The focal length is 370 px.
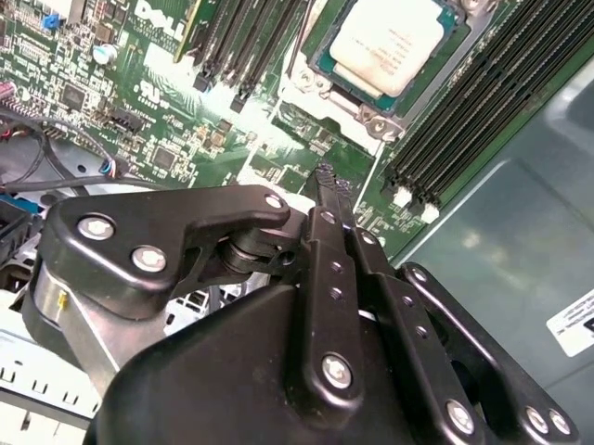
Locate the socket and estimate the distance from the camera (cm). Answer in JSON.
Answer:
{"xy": [311, 93], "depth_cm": 19.0}

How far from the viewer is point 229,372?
0.196 feet

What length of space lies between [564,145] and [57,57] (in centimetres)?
26.1

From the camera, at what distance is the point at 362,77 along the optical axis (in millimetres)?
184

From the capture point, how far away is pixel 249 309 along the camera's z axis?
2.97 inches

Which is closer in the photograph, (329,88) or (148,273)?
(148,273)

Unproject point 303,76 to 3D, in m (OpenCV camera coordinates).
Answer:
(0.004, -0.073, 0.187)

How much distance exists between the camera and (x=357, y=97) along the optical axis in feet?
0.63

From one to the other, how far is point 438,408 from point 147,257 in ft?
0.20

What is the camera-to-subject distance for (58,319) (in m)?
0.07

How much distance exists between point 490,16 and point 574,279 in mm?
123

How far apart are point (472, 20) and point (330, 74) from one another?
70 millimetres

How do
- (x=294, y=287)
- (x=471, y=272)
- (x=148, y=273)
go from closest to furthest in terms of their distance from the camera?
1. (x=148, y=273)
2. (x=294, y=287)
3. (x=471, y=272)

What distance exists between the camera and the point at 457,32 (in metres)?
0.18

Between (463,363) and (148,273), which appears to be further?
(463,363)

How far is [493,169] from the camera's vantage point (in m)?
0.21

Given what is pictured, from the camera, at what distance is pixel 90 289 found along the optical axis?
0.219 ft

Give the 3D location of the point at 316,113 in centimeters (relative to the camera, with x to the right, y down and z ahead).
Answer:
(1.1, -5.5, 18.9)

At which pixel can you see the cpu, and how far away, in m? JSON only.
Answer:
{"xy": [385, 42], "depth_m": 0.174}
